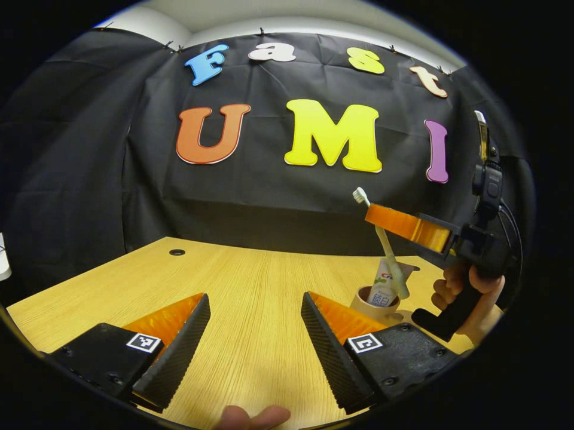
delta depth pixel column 153, row 226 vs the wooden desktop at column 250, row 280?
=> Approximately 218 millimetres
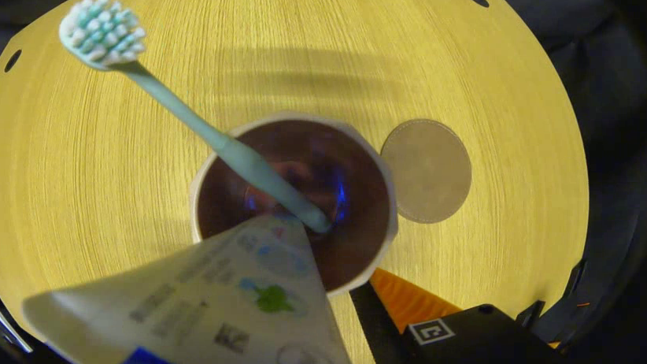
delta depth pixel column 483, row 79 vs the coaster at column 426, row 171?
=> Approximately 43 millimetres
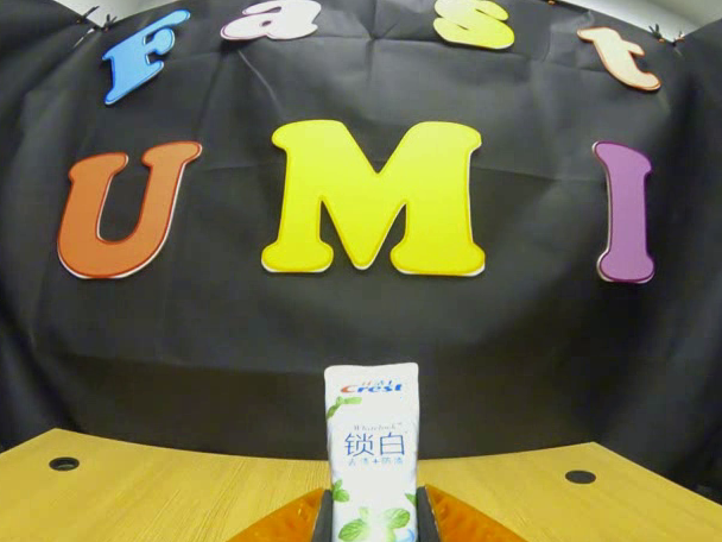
delta depth pixel column 418, row 338 vs the toothpaste at column 374, row 495?
=> Approximately 452 millimetres
